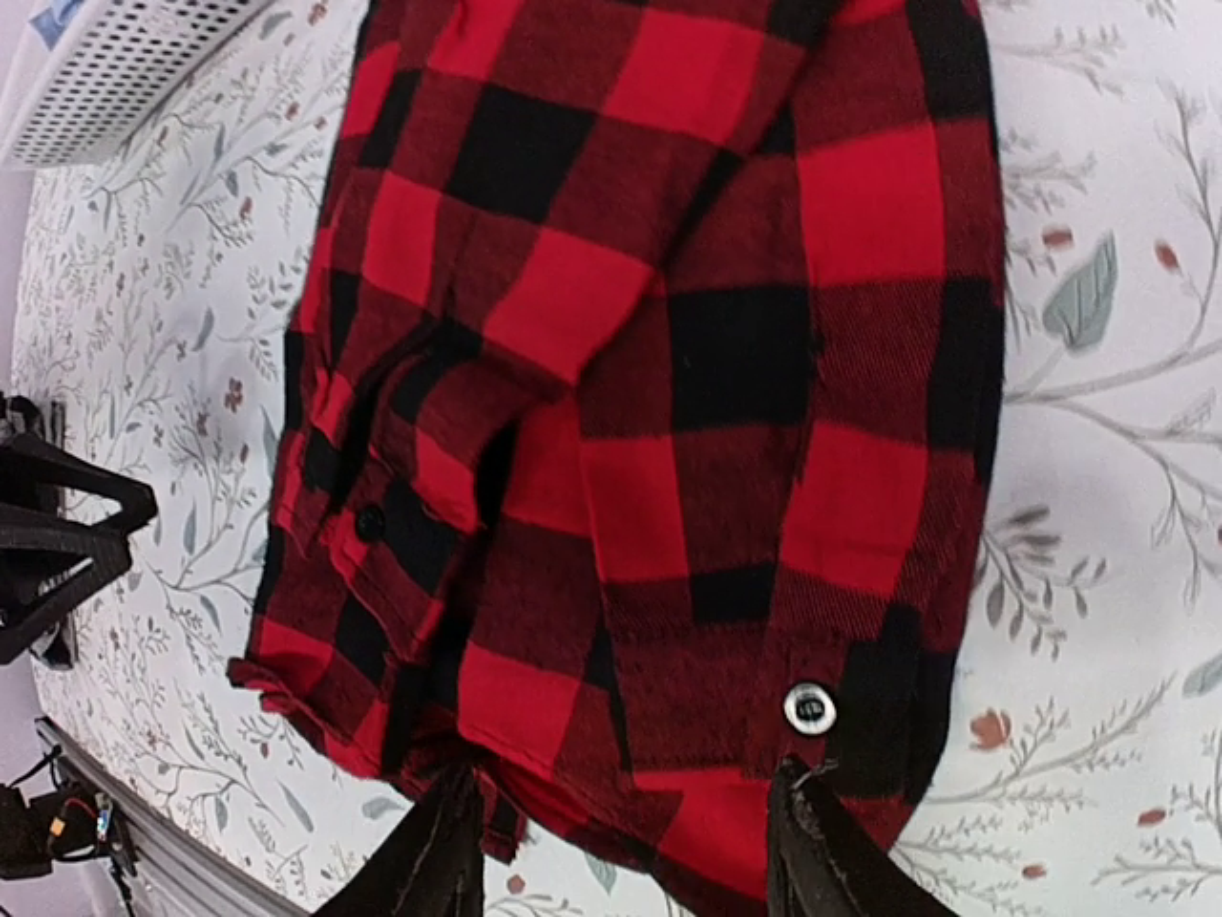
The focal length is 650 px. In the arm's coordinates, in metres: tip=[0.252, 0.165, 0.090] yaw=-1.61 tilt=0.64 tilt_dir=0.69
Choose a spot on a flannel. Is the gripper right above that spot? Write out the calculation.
Flannel: pixel (642, 342)
Where the gripper would land: (732, 680)
Offset right in the image ≈ -0.025 m
Offset up in the image ≈ 0.083 m
Image right, in the arm's axes = (cos(yaw), sin(yaw)) = (cos(-1.61), sin(-1.61)) = (-0.039, -0.999)
Image up, in the arm's axes = (-sin(yaw), cos(yaw)) = (0.999, -0.039)
Move = offset right × image right + offset up × image up = -0.025 × (-0.039, -0.999) + 0.083 × (0.999, -0.039) = (0.084, 0.022) m
New position = tip + move = (0.252, 0.165) + (0.084, 0.022) = (0.336, 0.187) m
Length of the move = √(0.084² + 0.022²) = 0.087 m
Lined up (within 0.02 m)? 0.087 ≥ 0.02, so no
